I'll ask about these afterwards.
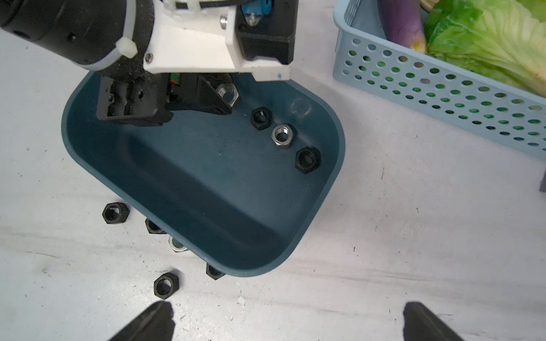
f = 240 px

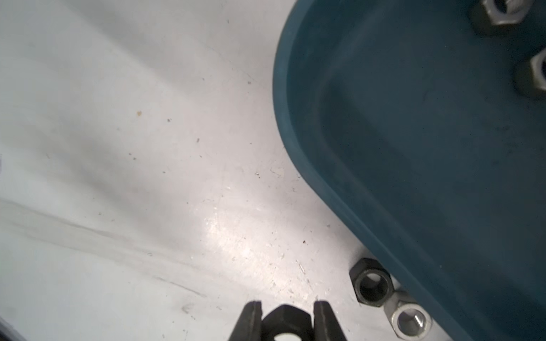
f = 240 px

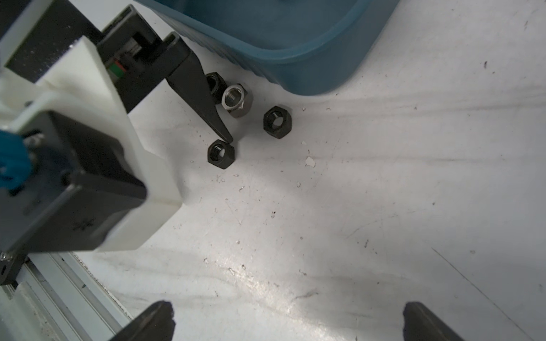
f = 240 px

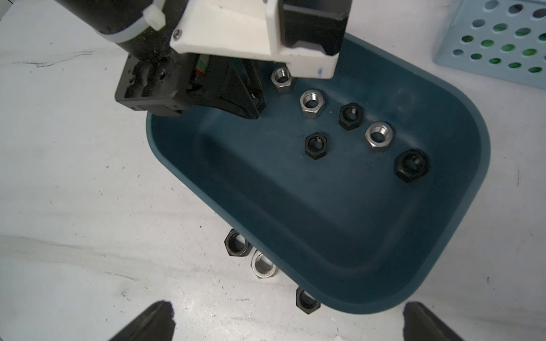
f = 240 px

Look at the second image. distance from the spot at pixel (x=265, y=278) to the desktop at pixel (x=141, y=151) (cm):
11.8
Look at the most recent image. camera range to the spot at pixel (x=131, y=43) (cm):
14.0
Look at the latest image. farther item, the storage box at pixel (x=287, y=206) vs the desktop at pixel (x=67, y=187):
desktop
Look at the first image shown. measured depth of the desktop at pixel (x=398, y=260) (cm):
24.1
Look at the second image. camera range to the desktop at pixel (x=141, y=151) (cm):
17.2
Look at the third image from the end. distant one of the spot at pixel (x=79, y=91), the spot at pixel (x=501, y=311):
spot at pixel (x=79, y=91)
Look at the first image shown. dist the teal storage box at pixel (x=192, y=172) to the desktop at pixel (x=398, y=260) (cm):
24.3
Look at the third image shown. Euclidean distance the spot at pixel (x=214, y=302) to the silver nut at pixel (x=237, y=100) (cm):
16.0
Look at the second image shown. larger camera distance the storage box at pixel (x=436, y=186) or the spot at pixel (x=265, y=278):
spot at pixel (x=265, y=278)
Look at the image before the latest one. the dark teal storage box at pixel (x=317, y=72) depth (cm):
15.7
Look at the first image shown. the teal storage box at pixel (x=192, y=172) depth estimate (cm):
27.8
